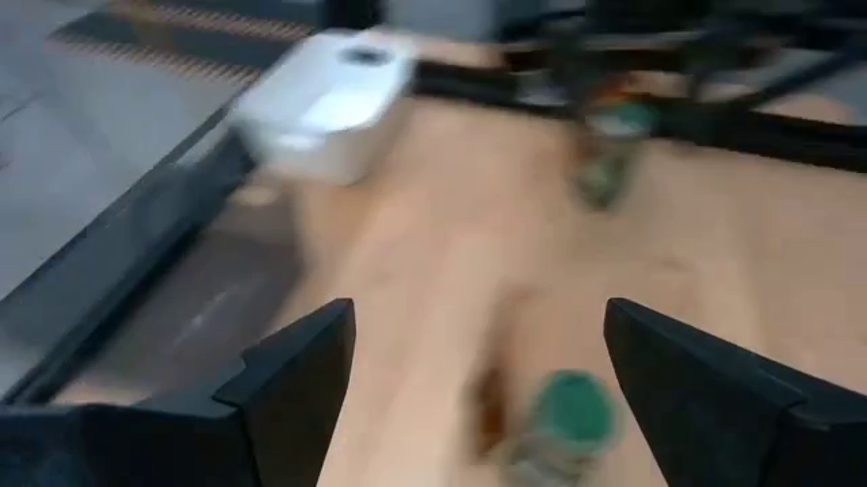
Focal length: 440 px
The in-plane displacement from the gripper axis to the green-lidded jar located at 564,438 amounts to 5.3 cm right and 10.8 cm down.
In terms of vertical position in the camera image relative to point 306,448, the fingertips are further up.
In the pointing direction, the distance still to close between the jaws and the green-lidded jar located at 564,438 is 7.5 cm.
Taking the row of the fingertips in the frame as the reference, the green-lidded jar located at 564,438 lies below it.
